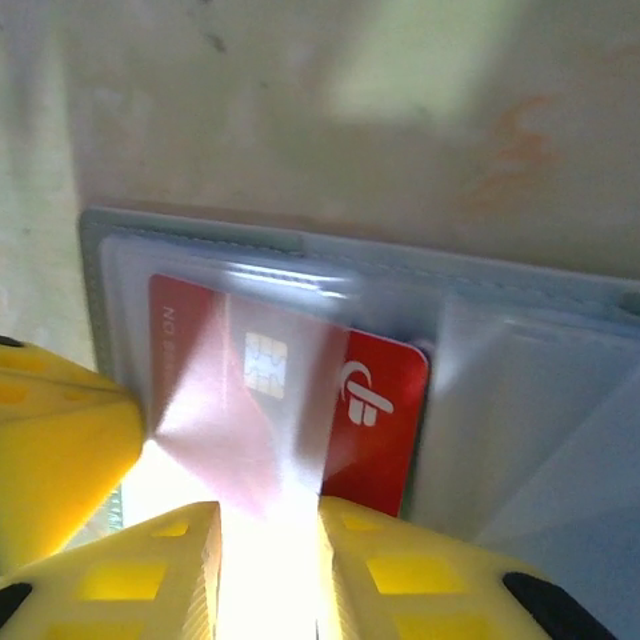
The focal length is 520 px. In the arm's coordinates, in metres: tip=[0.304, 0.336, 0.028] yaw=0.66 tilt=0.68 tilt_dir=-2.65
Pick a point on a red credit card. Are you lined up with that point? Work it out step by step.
Red credit card: at (374, 447)
Where the gripper would land if lowered straight down: (286, 506)
Gap right in the picture: about 0.017 m
Gap up in the picture: about 0.019 m
Picture right, in the arm's axes = (cos(yaw), sin(yaw)) = (cos(0.66), sin(0.66)) = (0.790, 0.613)
Picture up, in the arm's axes = (-sin(yaw), cos(yaw)) = (-0.613, 0.790)
Move = gap right * picture right + gap up * picture up = 0.017 * (0.790, 0.613) + 0.019 * (-0.613, 0.790) = (0.002, 0.025) m
Target = tip + move = (0.304, 0.336) + (0.002, 0.025) = (0.306, 0.361) m
Length of the move = sqrt(0.002^2 + 0.025^2) = 0.025 m
Lined up (within 0.02 m)? 0.025 >= 0.02, so no
